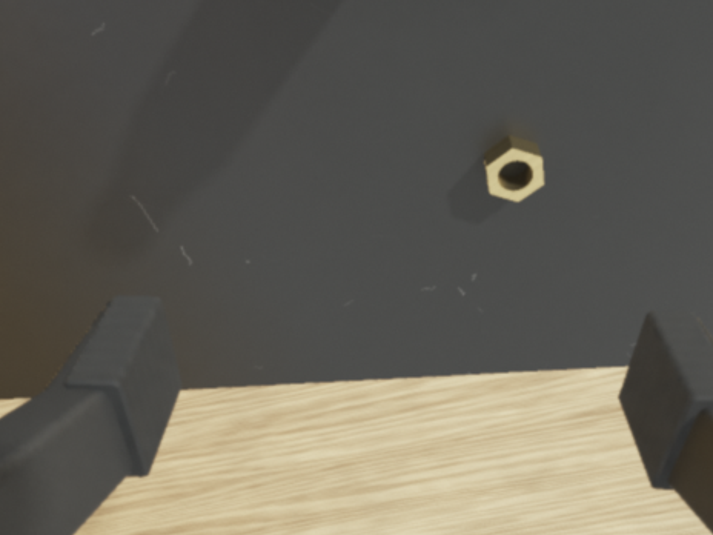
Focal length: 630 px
farther target (the nut at (520, 180), the point at (509, 503)): the point at (509, 503)
closest between the point at (26, 117) and the point at (352, 380): the point at (26, 117)
measured depth of the point at (361, 389): 42 cm
the point at (354, 57) distance from viewpoint: 28 cm
depth to the point at (549, 488): 49 cm
depth to the point at (357, 154): 31 cm
